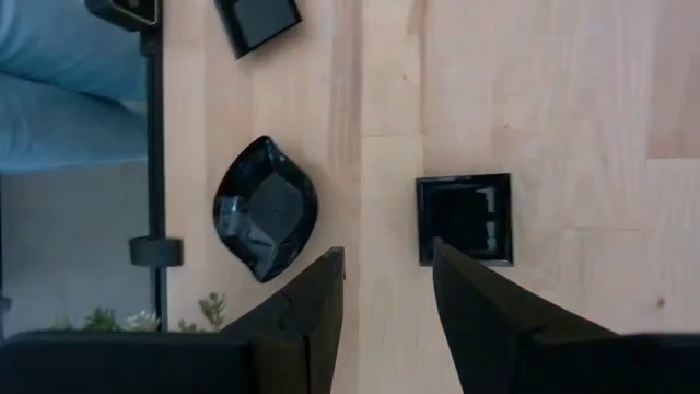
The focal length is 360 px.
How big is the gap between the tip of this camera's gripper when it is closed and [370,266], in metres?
0.170

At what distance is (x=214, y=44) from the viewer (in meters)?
0.302

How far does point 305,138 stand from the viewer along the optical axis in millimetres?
284

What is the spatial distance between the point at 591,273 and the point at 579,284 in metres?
0.011

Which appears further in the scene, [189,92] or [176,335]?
[189,92]

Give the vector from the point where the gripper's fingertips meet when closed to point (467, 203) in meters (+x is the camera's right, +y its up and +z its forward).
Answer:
(0.070, 0.016, 0.137)

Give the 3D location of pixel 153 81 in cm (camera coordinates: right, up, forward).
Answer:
(-18.0, 10.7, 32.0)

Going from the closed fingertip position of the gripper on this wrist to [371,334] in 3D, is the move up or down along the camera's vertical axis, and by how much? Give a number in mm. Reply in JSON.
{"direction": "down", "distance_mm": 88}

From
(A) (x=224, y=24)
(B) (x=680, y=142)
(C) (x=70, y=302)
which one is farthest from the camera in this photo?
(C) (x=70, y=302)

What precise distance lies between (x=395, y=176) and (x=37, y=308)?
5.790 ft

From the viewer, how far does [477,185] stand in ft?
0.799

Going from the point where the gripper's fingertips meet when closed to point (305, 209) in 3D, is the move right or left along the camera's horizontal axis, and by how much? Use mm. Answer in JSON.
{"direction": "left", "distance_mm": 45}

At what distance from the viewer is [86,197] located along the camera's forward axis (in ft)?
4.250

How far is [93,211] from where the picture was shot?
4.229 ft

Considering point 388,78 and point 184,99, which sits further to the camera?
point 184,99

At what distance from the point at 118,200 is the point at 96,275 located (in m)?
0.305

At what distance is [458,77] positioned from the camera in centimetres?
25.1

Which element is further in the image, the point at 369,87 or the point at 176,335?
the point at 369,87

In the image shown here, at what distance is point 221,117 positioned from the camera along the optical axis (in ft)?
0.997

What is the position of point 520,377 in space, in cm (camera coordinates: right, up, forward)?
(2.9, -3.1, 6.1)

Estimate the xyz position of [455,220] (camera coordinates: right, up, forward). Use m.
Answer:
(0.073, -0.015, 0.250)

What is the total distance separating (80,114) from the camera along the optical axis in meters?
0.640

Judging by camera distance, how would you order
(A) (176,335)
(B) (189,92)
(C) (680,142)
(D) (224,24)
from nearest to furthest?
1. (A) (176,335)
2. (C) (680,142)
3. (D) (224,24)
4. (B) (189,92)

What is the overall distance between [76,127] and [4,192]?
1191 millimetres

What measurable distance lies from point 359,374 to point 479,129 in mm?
210

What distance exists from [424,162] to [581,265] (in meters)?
0.126

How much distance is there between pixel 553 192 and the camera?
23.9 cm
